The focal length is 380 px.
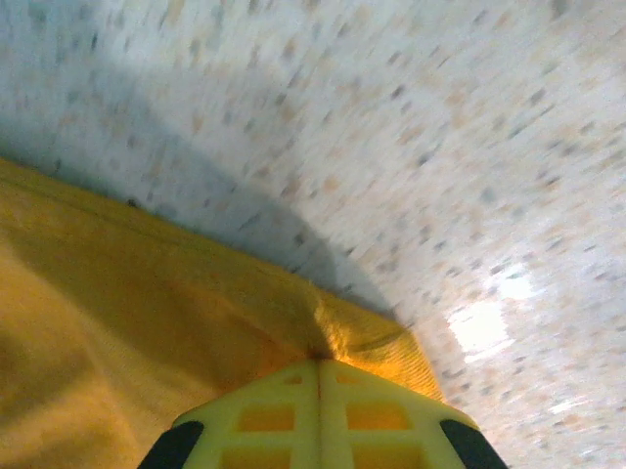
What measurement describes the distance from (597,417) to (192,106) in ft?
0.430

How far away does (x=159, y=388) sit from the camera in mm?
98

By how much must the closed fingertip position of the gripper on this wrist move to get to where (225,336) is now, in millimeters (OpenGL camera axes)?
(-23, 10, -2)

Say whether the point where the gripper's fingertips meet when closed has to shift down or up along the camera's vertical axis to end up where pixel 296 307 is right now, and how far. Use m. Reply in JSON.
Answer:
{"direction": "up", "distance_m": 0.019}

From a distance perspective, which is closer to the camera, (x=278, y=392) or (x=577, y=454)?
(x=278, y=392)

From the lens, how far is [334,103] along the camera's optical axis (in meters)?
0.081

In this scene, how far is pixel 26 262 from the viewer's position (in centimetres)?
8.7

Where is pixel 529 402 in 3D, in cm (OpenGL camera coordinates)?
(5.8, -4.4, -10.2)

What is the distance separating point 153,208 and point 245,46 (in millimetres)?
41

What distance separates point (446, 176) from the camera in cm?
8.6

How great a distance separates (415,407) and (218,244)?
54 mm

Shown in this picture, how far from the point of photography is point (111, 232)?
8.6 centimetres

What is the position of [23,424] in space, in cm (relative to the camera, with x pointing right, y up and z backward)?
(-7.7, -4.9, -10.0)

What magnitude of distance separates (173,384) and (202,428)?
41 millimetres

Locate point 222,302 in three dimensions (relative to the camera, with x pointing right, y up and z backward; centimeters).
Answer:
(-2.2, -1.5, -9.1)

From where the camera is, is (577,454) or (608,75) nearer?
(608,75)

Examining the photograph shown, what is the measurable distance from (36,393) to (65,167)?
0.199 ft

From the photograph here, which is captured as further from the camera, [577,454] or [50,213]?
[577,454]

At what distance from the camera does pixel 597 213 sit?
0.288 feet

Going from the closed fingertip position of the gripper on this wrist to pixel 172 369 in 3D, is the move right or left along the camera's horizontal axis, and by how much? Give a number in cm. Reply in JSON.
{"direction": "left", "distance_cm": 3.7}

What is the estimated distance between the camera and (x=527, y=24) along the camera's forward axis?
0.252 ft

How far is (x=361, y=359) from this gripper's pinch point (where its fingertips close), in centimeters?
1.1

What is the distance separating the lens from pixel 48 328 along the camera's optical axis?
0.095 m

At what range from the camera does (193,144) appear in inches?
3.29
